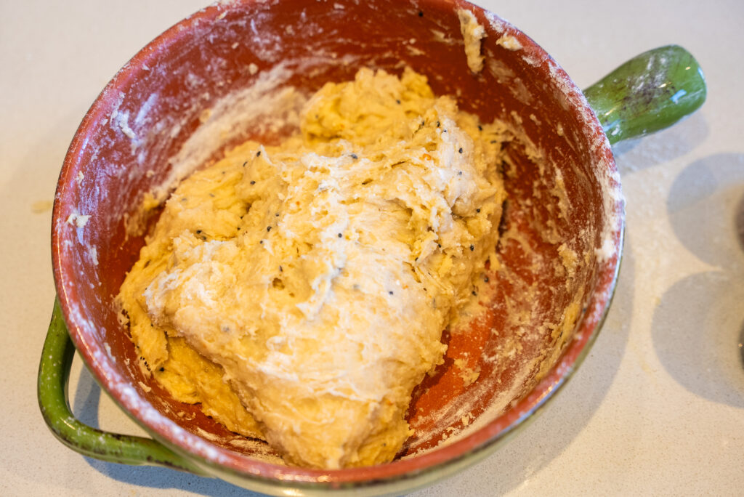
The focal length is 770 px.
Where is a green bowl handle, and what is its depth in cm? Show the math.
Pixel: (81, 431)
Edge pixels: (41, 360), (197, 474)
Apparent span = √((197 − 41)² + (474 − 360)²) = 193 px
True span ≈ 8.5 cm
Depth = focal length × true span ÷ apparent span = 770 × 8.5 ÷ 193 = 33.9 cm
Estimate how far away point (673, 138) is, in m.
0.47
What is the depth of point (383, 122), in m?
0.43
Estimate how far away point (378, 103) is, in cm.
43.2
